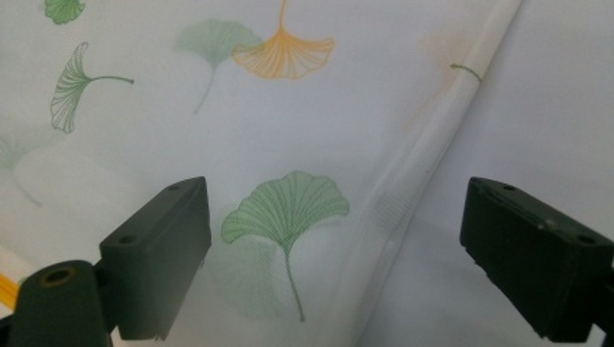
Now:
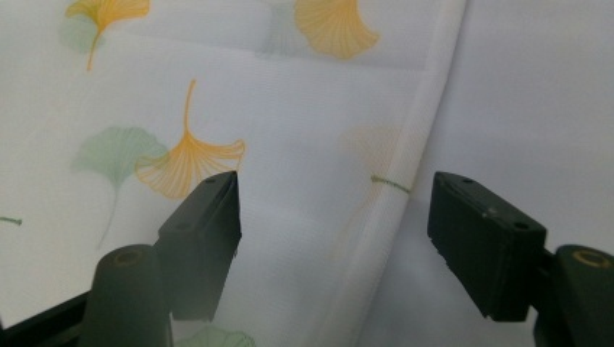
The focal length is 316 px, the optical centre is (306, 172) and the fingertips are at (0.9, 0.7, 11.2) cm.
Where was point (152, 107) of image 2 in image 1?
[250, 6]
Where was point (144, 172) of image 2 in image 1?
[240, 57]
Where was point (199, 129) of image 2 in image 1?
[292, 27]
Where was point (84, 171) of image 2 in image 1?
[185, 52]
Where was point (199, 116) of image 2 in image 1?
[293, 18]
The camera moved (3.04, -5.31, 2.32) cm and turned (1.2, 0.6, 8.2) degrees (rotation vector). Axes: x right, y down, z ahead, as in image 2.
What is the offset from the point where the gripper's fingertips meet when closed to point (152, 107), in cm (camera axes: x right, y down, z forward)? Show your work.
Match in image 1: (250, 6)
Lens distortion: small
Corrected for the turn = (250, 6) rotated by (-1.2, -0.6, -8.2) degrees = (225, 24)
Shift in y = 24 - 107 = -83 px
Pixels from centre = 24 - 172 = -148 px
Depth = (focal length * move down - pixels from centre * move ahead) / shift = (316 * (-5.31) - (-148) * 2.32) / (-83) = (-1677.96 - (-343.36)) / (-83) = -1334.6 / (-83) = 16.1 cm
Right of the camera = (x - centre x) * depth / focal length = (152 - 306) * 16.1 / 316 = -7.8 cm
Down from the camera = (y - centre y) * depth / focal length = (107 - 172) * 16.1 / 316 = -3.3 cm
From the fingertips = (right, down, depth) - fingertips = (-7.8, -3.3, 16.1) - (0.9, 0.7, 11.2) = (-8.7, -4.0, 4.9) cm
Between the fingers? no
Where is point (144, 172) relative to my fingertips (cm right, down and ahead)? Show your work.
Match in image 1: (240, 57)
Lens distortion: small
Corrected for the turn = (240, 57) rotated by (-1.2, -0.6, -8.2) degrees = (222, 75)
Shift in y = 75 - 172 = -97 px
Pixels from centre = 75 - 172 = -97 px
Depth = (focal length * move down - pixels from centre * move ahead) / shift = (316 * (-5.31) - (-97) * 2.32) / (-97) = (-1677.96 - (-225.04)) / (-97) = -1452.92 / (-97) = 15.0 cm
Right of the camera = (x - centre x) * depth / focal length = (144 - 306) * 15.0 / 316 = -7.7 cm
Down from the camera = (y - centre y) * depth / focal length = (172 - 172) * 15.0 / 316 = 0.0 cm
From the fingertips = (right, down, depth) - fingertips = (-7.7, 0.0, 15.0) - (0.9, 0.7, 11.2) = (-8.6, -0.7, 3.8) cm
Between the fingers? no
